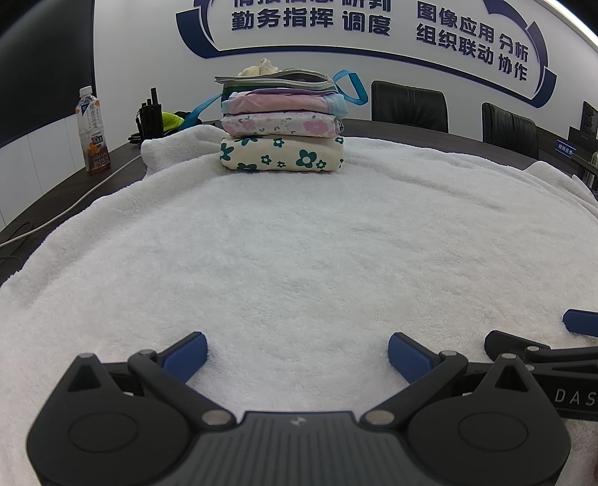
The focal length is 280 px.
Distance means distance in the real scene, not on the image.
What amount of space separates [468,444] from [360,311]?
130 mm

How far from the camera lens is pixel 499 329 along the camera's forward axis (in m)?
0.152

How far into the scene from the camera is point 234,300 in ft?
0.586

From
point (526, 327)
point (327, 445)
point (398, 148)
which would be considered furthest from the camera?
point (398, 148)

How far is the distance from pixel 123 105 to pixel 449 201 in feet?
9.434

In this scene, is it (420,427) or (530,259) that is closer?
(420,427)

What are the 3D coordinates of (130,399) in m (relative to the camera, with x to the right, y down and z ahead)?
(-0.046, 0.035, 0.059)

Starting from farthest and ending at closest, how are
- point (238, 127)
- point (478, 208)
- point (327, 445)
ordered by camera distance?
point (238, 127) → point (478, 208) → point (327, 445)

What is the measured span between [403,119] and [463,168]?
116.8 centimetres

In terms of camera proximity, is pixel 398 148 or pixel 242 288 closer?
pixel 242 288

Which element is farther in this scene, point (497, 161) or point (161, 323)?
point (497, 161)

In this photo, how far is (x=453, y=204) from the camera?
0.303 metres

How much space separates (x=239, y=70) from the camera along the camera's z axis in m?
1.935

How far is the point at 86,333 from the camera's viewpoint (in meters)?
0.144

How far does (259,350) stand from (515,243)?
285 mm

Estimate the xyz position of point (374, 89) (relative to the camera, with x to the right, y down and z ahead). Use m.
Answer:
(0.433, -1.055, 1.334)

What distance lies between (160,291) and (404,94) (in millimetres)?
1699

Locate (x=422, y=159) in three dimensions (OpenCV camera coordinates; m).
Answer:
(0.226, -0.205, 0.451)

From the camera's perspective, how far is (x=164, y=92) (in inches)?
78.11

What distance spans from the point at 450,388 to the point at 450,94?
2938 mm

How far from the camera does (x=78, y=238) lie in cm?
21.5

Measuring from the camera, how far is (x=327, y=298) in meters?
0.181

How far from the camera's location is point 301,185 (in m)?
0.329
